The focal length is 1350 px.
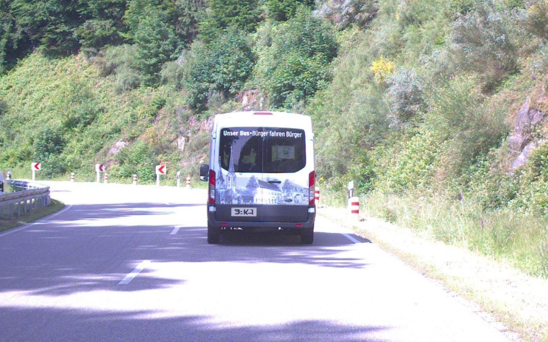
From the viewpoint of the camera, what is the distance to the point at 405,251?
23587mm

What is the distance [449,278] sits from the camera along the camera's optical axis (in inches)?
704

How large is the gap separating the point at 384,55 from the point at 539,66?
125 feet

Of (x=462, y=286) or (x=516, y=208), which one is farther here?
(x=516, y=208)

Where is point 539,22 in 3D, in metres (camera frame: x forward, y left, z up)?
(37.48, -7.41, 4.12)

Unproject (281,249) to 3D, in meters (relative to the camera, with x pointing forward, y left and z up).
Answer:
(23.52, -0.13, -1.37)

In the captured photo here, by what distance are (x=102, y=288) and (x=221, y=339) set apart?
4.88 m

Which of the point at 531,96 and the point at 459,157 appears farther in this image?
the point at 459,157

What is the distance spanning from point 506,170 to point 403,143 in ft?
71.5

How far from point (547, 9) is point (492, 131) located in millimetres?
5631

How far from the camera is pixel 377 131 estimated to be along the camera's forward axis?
5756 cm

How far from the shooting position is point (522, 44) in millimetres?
37497

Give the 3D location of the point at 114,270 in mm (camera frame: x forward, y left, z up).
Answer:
(18792, 2221, -1383)

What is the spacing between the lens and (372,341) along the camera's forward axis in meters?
11.5

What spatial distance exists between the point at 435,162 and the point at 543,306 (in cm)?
2972

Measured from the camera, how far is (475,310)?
548 inches

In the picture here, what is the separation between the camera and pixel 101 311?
13.7 meters

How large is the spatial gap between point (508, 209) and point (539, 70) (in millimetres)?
8894

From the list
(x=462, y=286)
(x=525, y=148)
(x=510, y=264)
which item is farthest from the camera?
(x=525, y=148)

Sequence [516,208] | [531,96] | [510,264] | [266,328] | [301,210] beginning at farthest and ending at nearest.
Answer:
1. [531,96]
2. [516,208]
3. [301,210]
4. [510,264]
5. [266,328]

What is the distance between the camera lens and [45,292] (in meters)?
15.7

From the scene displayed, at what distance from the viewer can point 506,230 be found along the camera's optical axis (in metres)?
24.8

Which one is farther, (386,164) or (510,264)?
(386,164)
